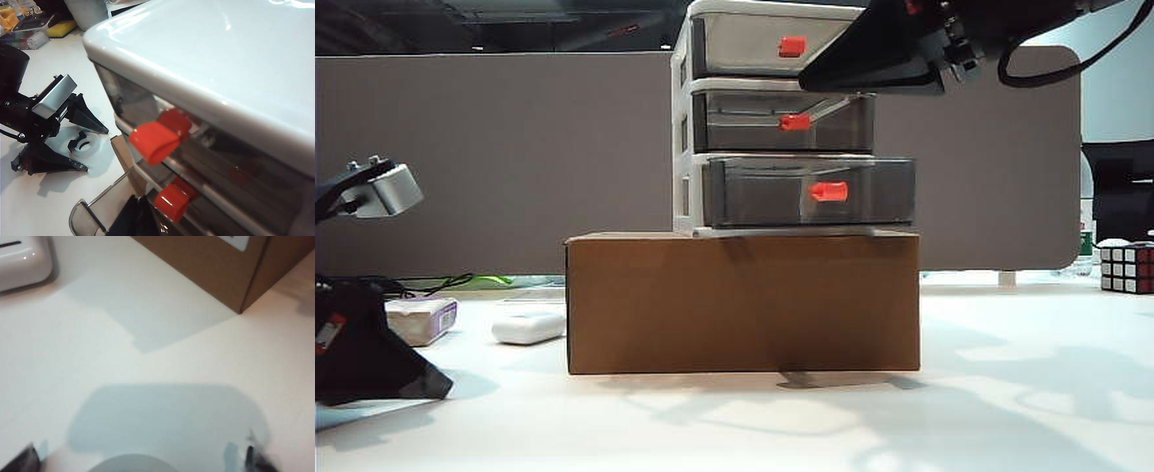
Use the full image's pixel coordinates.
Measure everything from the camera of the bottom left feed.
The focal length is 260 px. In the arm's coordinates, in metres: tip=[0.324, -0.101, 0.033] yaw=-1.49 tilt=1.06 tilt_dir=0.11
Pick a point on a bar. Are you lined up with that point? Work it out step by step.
Bar: pixel (0, 246)
Where the gripper would land if it went straight down: (141, 459)
Error right in the image ≈ -0.072 m
Error up in the image ≈ 0.091 m
Image right, in the arm's axes = (cos(yaw), sin(yaw)) = (cos(-1.49), sin(-1.49)) = (0.081, -0.997)
Image up, in the arm's axes = (-sin(yaw), cos(yaw)) = (0.997, 0.081)
Move = error right × image right + error up × image up = -0.072 × (0.081, -0.997) + 0.091 × (0.997, 0.081) = (0.085, 0.079) m
Goal = tip + move = (0.324, -0.101) + (0.085, 0.079) = (0.409, -0.022) m
Distance to move = √(0.085² + 0.079²) = 0.116 m
Lined up (within 0.02 m)? 0.116 ≥ 0.02, so no
